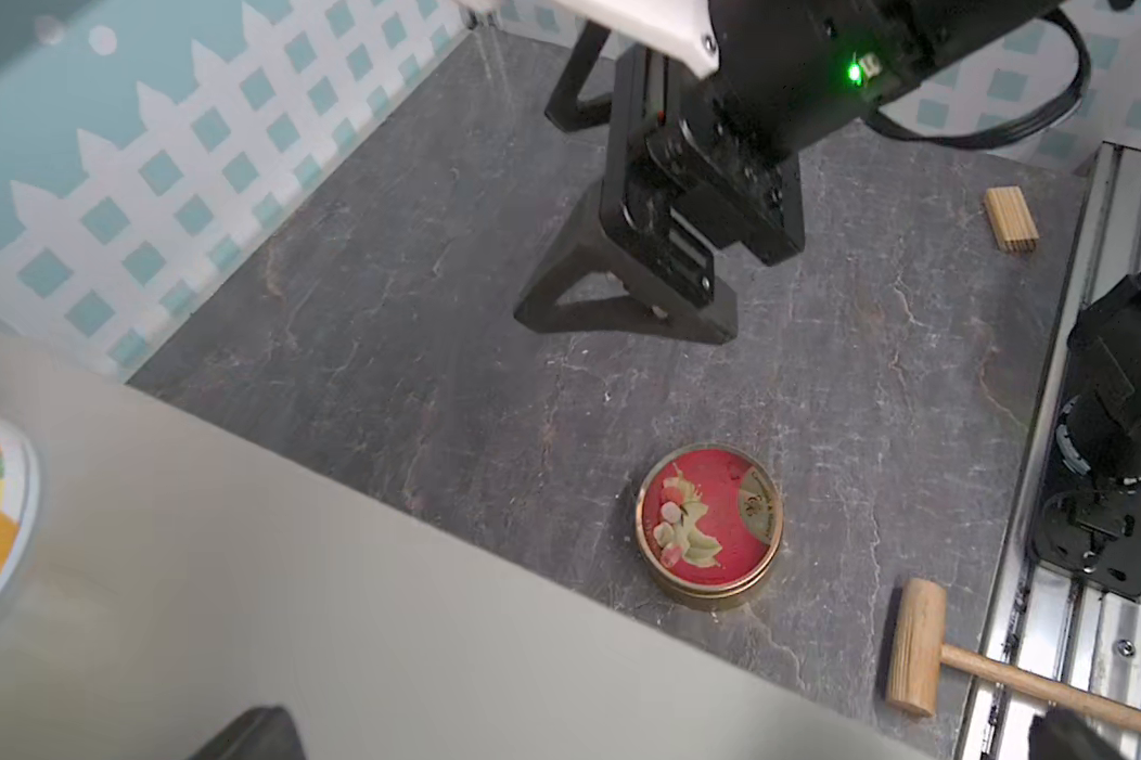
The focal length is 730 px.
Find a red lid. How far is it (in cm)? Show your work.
Position in the image: (708, 526)
Endpoints: (709, 445), (709, 609)
Apparent size = 609 − 445 = 164 px
Actual size ≈ 10.3 cm
Distance from the camera = focal length × actual size ÷ apparent size = 730 × 10.3 ÷ 164 = 45.8 cm
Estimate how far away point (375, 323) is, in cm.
65.4
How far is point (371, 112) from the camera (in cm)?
84.8
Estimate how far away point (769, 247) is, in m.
0.23
